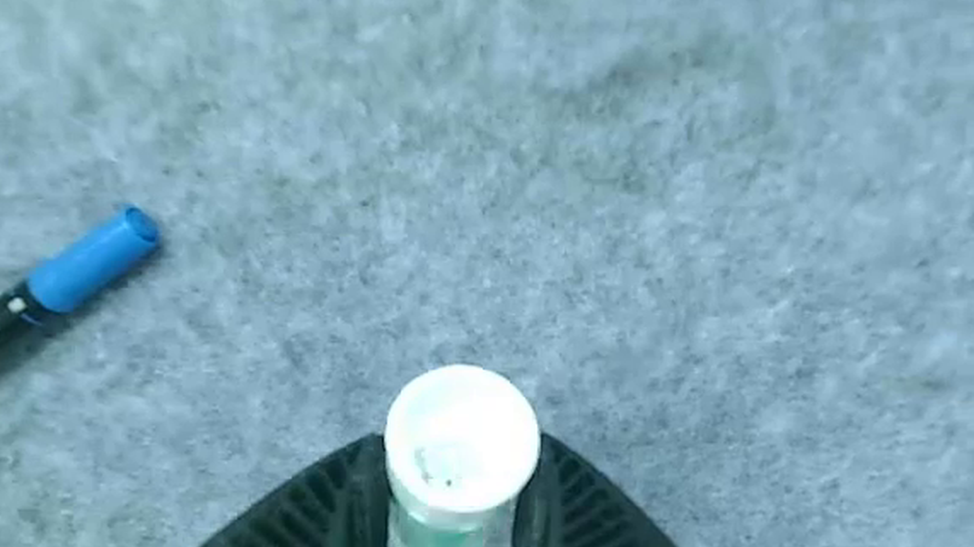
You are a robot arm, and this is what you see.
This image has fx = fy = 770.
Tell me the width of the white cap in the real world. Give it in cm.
2.4cm.

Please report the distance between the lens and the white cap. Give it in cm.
11.4cm.

